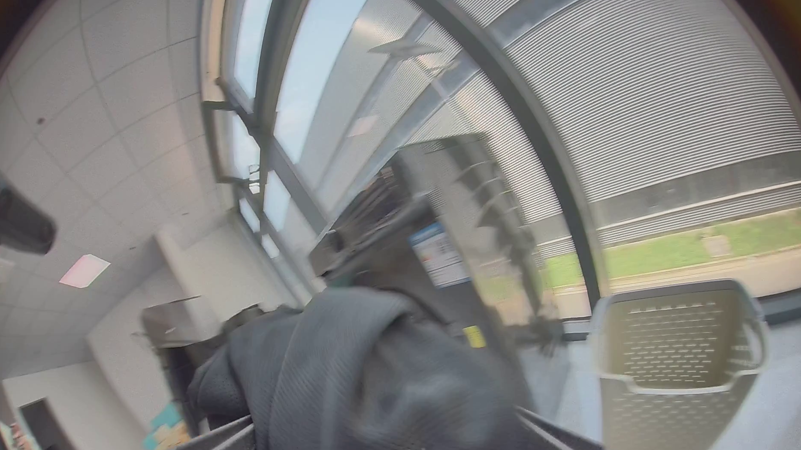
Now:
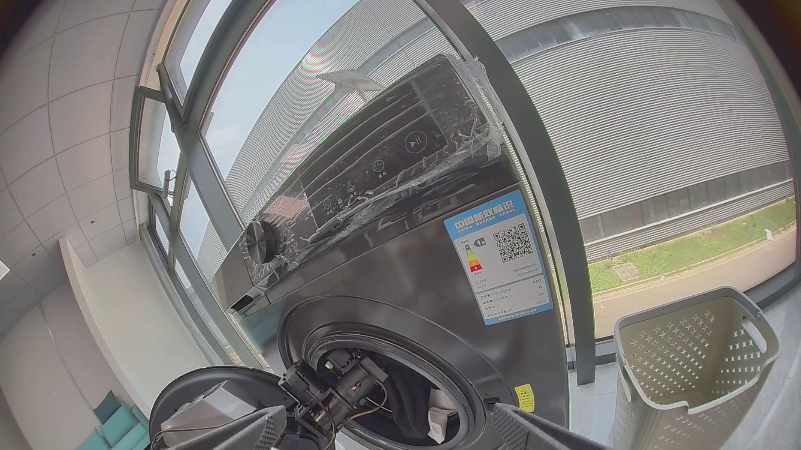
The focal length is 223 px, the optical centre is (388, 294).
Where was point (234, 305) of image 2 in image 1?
[321, 275]
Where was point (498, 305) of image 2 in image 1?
[440, 278]
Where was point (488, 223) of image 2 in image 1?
[427, 237]
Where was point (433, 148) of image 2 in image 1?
[397, 206]
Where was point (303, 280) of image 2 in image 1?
[357, 262]
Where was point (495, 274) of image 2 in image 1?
[436, 262]
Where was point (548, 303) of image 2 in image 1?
[468, 277]
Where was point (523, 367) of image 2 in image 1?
[467, 314]
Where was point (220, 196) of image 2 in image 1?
[298, 184]
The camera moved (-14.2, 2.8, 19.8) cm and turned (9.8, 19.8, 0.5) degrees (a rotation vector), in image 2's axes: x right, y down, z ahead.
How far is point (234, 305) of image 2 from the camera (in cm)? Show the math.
Same point in image 1: (321, 275)
Lens distortion: too large to triangulate
Depth by eye ≈ 41.3 cm
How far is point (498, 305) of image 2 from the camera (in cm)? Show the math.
Same point in image 1: (440, 278)
Lens distortion: small
Without the rotation = (440, 278) rotated by (-9.8, -19.8, -0.5) degrees = (362, 316)
Parallax in x = 362 - 498 = -136 px
Pixels from centre = 362 - 388 = -26 px
Depth = (focal length × move right - pixels from centre × move ahead) / parallax = (223 × (-14.2) - (-26) × 19.8) / (-136) = (-3166.6 - (-514.8)) / (-136) = -2651.8 / (-136) = 19.5 cm
